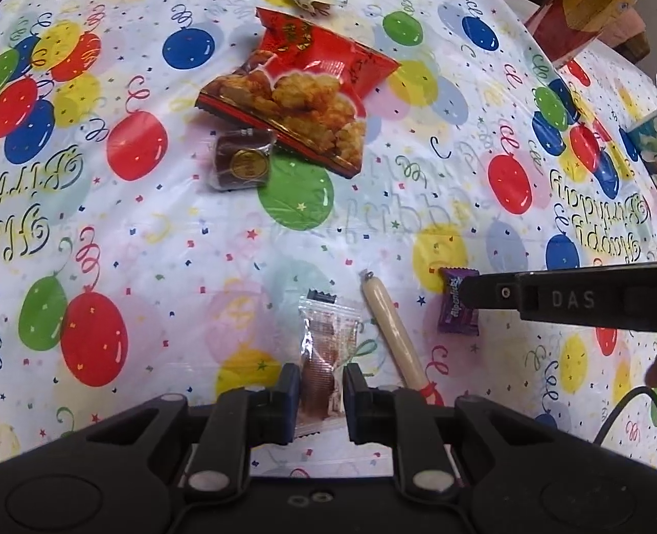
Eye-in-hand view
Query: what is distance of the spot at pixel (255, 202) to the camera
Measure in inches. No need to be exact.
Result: Depth: 8 in.
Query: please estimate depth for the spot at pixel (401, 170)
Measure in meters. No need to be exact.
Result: Its depth is about 0.24 m.
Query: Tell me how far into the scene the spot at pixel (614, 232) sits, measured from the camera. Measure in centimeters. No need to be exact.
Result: Around 29 cm.
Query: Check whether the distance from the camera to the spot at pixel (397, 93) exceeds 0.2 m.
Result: yes
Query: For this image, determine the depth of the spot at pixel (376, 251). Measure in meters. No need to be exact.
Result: The spot at pixel (376, 251) sits about 0.22 m away.
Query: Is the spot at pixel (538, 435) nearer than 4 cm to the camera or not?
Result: no
